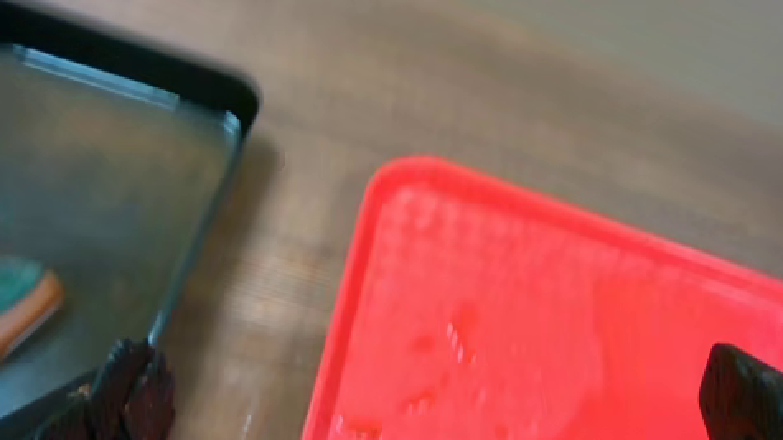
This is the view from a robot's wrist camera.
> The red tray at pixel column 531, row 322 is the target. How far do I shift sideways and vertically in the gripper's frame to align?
right by 5.9 cm / down by 15.0 cm
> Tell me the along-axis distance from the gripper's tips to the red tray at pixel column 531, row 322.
19.1 cm
